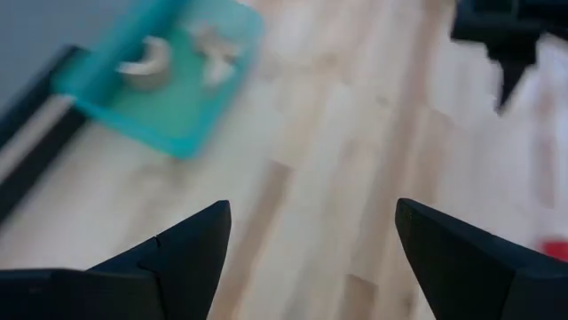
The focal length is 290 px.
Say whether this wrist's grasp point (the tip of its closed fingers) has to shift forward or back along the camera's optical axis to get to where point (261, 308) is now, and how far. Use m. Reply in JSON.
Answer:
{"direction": "forward", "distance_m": 0.168}

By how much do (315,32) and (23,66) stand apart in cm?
35.9

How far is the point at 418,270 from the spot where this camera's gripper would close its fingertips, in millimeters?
40

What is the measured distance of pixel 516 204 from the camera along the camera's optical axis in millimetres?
383

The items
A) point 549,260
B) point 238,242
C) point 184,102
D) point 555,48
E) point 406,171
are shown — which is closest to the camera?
point 549,260

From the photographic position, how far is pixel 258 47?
39.2 cm

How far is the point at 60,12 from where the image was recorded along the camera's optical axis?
13.57 inches

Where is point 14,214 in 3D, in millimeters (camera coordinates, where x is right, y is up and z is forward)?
(-252, -48, 263)

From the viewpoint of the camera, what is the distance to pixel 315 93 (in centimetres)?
38.2

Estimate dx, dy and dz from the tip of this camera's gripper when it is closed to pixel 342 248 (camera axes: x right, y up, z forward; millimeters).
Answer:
(50, -74, 205)

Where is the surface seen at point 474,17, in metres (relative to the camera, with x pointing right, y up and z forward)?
(0.124, 0.096, 0.187)

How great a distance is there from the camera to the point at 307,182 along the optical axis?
0.334 m

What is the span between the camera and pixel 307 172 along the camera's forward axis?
13.34 inches

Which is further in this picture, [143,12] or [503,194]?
[503,194]

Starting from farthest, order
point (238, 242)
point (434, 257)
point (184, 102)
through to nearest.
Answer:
point (184, 102) → point (238, 242) → point (434, 257)

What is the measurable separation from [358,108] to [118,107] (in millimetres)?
292

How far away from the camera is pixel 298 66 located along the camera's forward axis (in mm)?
393

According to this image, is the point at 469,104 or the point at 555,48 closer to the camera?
the point at 469,104

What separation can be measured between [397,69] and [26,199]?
47.5 centimetres

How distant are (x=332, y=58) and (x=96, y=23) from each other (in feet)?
1.007

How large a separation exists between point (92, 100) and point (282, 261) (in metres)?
0.253

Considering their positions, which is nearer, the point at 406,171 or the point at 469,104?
the point at 406,171

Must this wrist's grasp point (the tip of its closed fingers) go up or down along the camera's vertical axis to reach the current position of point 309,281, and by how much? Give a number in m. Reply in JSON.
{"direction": "down", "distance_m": 0.102}

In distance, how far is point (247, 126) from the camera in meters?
0.344

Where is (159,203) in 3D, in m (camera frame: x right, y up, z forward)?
(-0.130, -0.041, 0.293)

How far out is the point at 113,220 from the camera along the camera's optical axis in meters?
0.279

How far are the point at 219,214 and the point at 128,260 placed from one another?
3.3 centimetres
